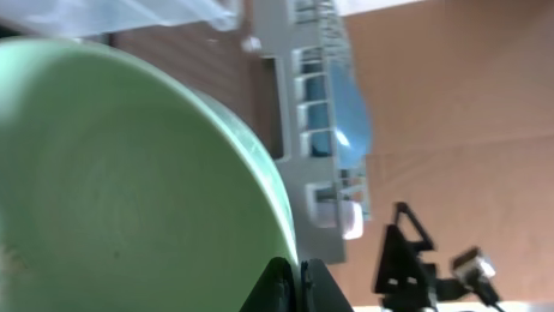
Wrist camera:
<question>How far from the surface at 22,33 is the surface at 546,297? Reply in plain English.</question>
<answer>Measured point to point, the surface at 546,297 and the surface at 22,33 are 115.1 cm apart.</answer>
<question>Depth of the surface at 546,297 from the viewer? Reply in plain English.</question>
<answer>The camera's distance to the surface at 546,297 comes out to 93.3 cm.</answer>
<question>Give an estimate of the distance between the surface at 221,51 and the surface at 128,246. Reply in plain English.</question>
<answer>The distance separating the surface at 221,51 and the surface at 128,246 is roughly 32.6 cm.</answer>
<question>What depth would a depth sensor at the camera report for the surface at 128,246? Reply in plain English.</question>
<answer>The surface at 128,246 appears at a camera distance of 14.9 cm.</answer>
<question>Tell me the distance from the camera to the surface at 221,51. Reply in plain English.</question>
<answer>Along the camera's viewing axis, the surface at 221,51 is 43.8 cm out.</answer>
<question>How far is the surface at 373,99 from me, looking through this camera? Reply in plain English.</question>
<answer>The estimated depth of the surface at 373,99 from the camera is 106.9 cm.</answer>
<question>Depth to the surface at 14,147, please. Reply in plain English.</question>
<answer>The camera's distance to the surface at 14,147 comes out to 13.2 cm.</answer>
